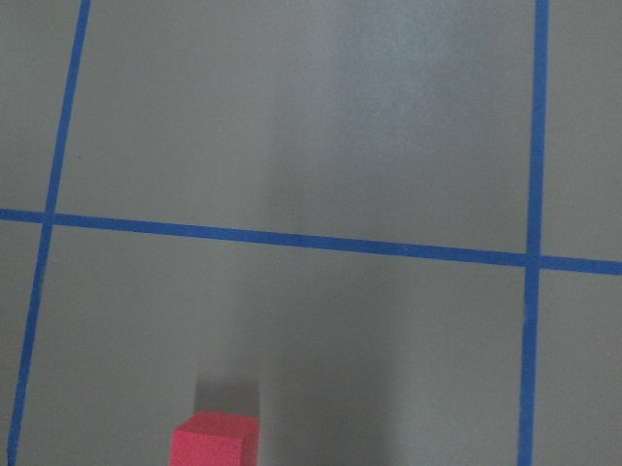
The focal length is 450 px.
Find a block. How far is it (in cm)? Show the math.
Location: (212, 439)
Edges: (172, 438), (258, 438)
Size in the image = 258 - 172 = 86 px
Actual size ~ 6.4 cm
Depth = focal length * actual size / size in the image = 450 * 6.4 / 86 = 33.5 cm
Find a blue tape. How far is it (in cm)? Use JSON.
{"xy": [83, 16], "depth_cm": 41.5}
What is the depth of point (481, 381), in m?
0.335
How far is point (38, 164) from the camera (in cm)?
40.5
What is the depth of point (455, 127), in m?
0.355
